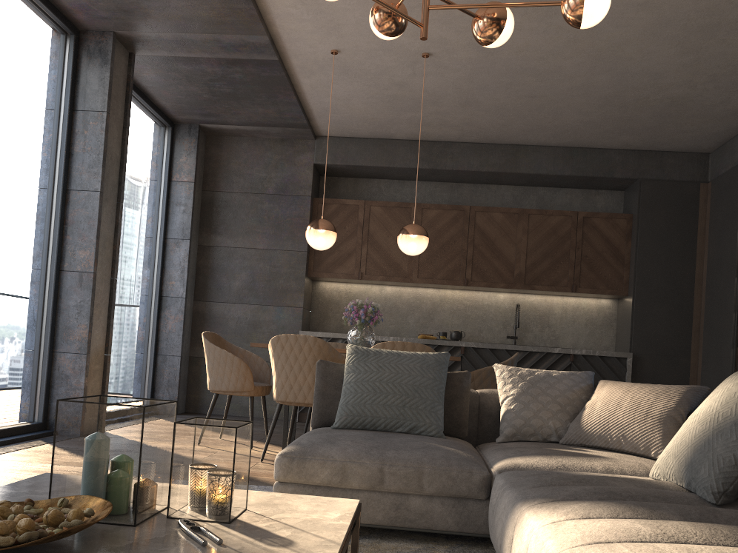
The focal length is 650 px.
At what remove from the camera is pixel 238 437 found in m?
1.48

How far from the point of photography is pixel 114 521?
1369mm

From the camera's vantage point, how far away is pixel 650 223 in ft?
22.2

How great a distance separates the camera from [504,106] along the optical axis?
604 centimetres

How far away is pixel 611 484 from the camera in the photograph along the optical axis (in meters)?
2.00

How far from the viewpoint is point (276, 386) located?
13.7 feet

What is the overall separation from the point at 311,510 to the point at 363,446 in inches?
37.9

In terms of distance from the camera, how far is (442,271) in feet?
23.1

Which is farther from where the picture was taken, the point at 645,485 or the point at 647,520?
the point at 645,485

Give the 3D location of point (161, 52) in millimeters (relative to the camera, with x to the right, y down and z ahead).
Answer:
(-1640, -1755, 5353)

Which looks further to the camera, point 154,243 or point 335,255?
point 335,255

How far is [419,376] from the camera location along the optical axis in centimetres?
309

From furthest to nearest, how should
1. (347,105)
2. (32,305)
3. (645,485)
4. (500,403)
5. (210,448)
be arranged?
(347,105) → (32,305) → (500,403) → (645,485) → (210,448)

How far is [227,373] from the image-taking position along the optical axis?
469cm

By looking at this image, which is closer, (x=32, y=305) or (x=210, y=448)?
(x=210, y=448)

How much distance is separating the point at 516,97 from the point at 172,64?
2.90 m

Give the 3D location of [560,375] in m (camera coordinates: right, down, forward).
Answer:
(0.95, 0.49, 3.23)

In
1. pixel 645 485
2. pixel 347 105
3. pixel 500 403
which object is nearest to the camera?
pixel 645 485

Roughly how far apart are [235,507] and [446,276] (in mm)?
5675

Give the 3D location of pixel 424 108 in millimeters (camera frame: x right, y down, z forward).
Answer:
(510, -1544, 6221)

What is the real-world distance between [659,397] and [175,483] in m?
2.21

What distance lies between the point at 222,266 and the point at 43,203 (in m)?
2.52

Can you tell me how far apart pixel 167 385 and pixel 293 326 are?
1426mm
